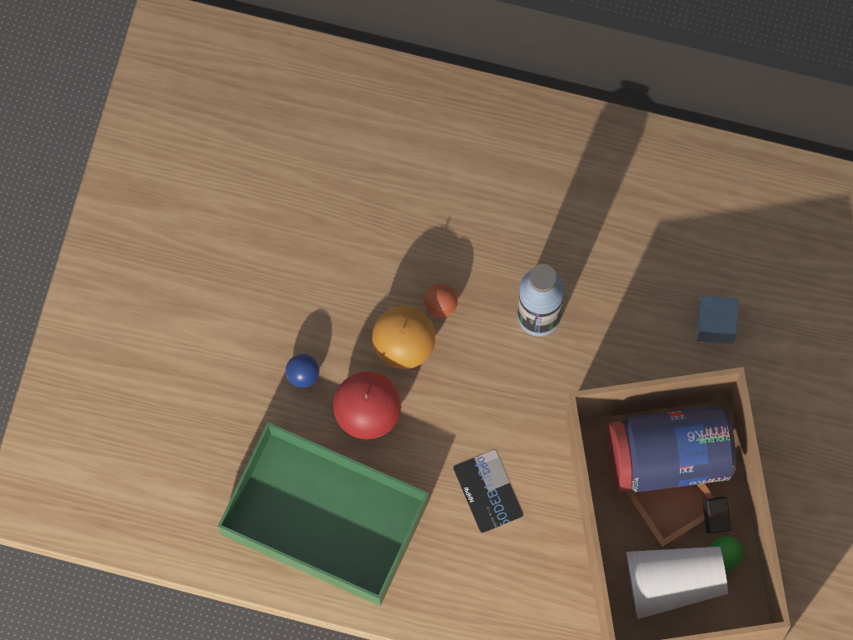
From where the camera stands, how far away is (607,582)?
11.979ft

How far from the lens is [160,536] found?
3.67m

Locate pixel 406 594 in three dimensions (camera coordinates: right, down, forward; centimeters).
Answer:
(-2.3, 31.5, 365.2)

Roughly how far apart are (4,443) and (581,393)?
678mm

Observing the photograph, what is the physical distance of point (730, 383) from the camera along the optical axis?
3.64 metres

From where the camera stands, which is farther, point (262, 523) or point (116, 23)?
point (116, 23)

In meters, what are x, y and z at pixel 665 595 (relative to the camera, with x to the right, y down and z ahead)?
(0.268, 0.309, 3.567)

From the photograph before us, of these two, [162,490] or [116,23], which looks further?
[116,23]

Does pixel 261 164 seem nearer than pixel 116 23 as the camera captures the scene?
Yes

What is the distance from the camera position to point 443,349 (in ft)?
12.24

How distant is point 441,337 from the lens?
12.257 ft

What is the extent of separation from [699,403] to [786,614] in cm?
30.6

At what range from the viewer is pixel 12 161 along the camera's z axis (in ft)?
15.52

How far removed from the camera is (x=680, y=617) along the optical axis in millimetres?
3639

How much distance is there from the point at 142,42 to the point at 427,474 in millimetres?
636

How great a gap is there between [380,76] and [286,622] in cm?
102.6

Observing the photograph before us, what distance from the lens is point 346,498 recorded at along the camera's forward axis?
12.074 ft
